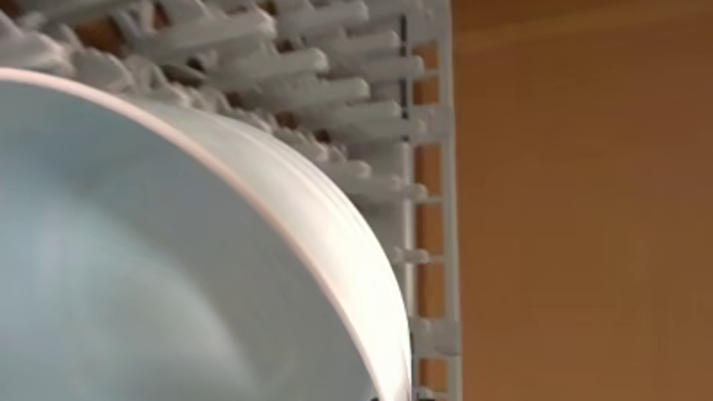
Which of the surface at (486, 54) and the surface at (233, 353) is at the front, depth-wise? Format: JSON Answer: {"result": "surface at (233, 353)"}
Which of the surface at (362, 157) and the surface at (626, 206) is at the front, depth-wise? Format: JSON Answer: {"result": "surface at (362, 157)"}
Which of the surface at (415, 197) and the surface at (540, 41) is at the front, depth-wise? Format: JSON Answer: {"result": "surface at (415, 197)"}
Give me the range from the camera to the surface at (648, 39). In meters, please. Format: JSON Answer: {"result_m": 0.63}
